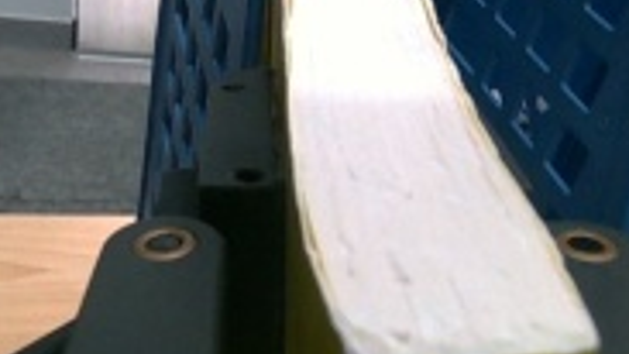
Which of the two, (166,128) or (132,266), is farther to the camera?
(166,128)

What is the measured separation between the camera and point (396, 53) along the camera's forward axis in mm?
87

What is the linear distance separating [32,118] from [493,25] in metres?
1.304

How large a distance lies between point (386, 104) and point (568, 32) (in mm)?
107

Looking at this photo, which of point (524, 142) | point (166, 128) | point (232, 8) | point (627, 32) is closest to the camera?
point (232, 8)

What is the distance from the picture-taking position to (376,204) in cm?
6.9

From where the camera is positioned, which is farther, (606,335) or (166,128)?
(166,128)

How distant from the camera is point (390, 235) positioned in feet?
0.218

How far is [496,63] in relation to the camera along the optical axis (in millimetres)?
200

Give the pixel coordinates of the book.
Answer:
(400, 231)

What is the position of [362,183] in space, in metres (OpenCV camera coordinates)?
(0.004, 0.001, 0.071)

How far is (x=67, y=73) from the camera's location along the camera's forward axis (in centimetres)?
151.7

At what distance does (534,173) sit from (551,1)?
0.041 m

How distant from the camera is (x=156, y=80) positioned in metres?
0.230

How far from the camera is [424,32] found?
0.298 feet

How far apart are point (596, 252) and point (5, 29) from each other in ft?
5.202

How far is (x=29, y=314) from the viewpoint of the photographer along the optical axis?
318 millimetres

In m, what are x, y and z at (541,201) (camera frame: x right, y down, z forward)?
(0.054, 0.006, 0.181)
